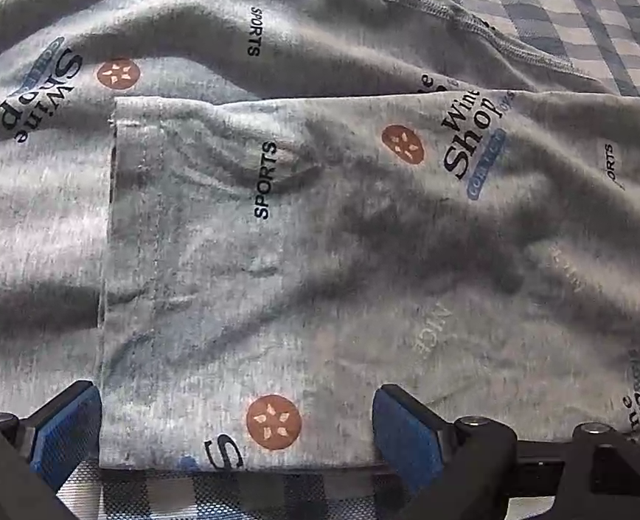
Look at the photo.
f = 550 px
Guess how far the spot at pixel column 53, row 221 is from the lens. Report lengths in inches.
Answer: 6.7 inches
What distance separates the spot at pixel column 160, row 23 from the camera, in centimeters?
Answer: 19.2 centimeters
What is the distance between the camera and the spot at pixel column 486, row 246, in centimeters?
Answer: 19.2 centimeters
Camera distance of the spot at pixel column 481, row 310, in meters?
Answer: 0.192 meters
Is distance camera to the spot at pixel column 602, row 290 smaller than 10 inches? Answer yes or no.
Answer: yes
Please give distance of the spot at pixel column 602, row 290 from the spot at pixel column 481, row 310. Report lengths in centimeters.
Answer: 5.6 centimeters
